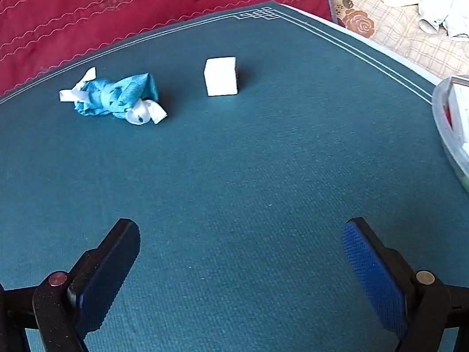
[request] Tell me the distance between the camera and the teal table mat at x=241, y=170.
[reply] 21.1cm
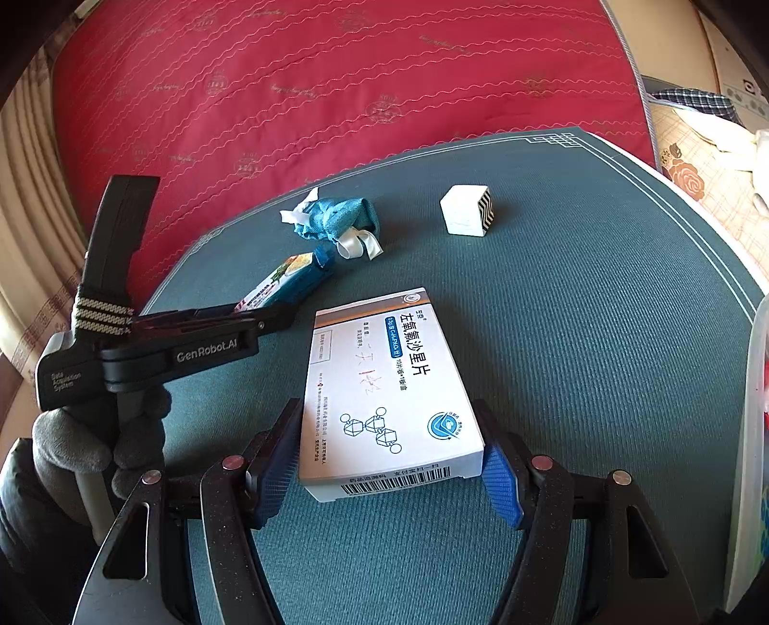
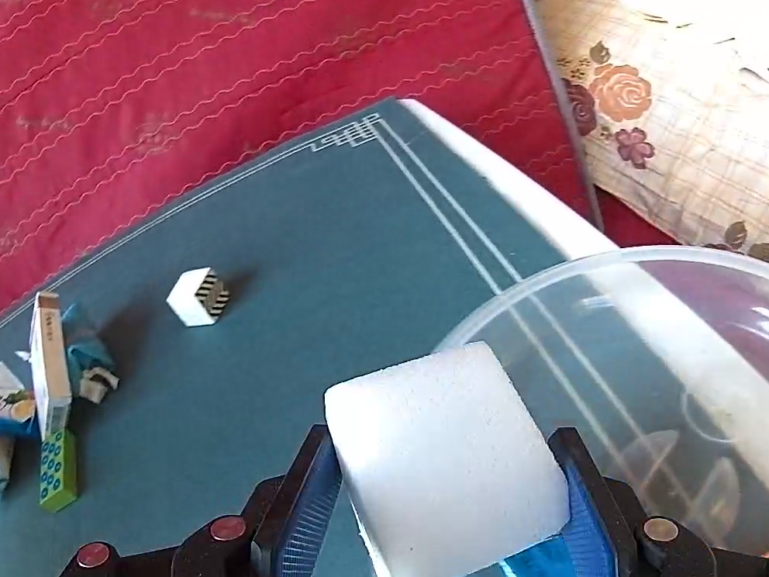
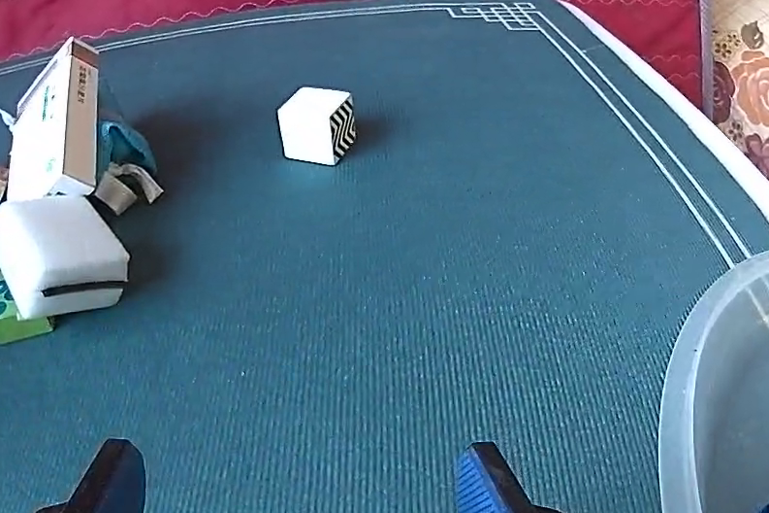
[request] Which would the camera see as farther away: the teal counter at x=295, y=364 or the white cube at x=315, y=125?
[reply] the white cube
